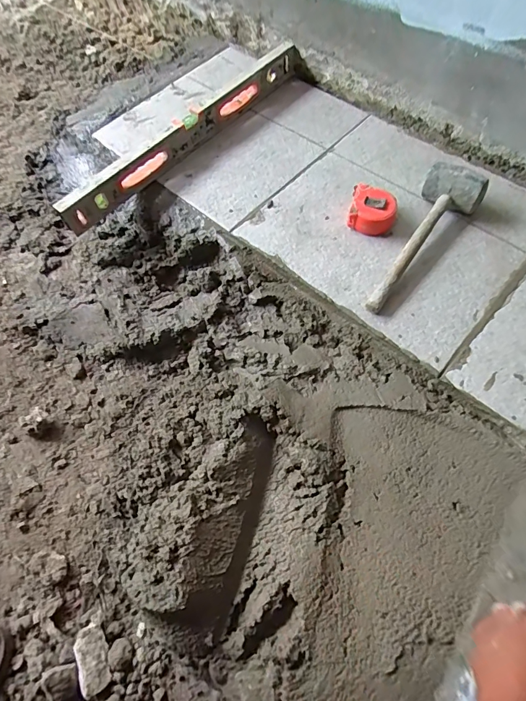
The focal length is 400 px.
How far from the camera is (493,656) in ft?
1.08

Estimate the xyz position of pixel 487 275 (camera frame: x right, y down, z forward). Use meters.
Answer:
(0.347, -0.116, 0.623)

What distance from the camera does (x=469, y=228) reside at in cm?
66.5

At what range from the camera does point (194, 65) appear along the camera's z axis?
0.97 metres

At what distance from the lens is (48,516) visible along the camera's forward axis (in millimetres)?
576

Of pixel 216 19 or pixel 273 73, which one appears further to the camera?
pixel 216 19

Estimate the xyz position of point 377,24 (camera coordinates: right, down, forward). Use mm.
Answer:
(197, -564, 698)

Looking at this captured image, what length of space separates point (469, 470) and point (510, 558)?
0.328ft

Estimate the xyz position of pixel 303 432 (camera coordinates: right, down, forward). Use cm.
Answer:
(5.3, 10.6, 52.3)

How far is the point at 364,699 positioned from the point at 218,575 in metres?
0.19

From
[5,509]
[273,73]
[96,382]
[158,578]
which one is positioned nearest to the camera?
[158,578]

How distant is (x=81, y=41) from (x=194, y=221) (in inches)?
34.52

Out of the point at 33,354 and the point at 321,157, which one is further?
the point at 321,157

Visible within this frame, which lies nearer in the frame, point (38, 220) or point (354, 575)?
point (354, 575)

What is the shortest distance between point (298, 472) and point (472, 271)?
1.353 ft

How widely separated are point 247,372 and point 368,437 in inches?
7.73

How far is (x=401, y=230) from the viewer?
670mm

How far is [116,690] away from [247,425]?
1.128 feet

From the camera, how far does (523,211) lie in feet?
2.22

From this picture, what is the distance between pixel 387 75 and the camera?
74.9 cm

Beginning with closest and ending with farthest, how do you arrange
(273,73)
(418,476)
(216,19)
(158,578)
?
(158,578) < (418,476) < (273,73) < (216,19)

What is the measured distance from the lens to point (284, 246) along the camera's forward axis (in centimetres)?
67.1

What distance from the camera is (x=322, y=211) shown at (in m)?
0.70
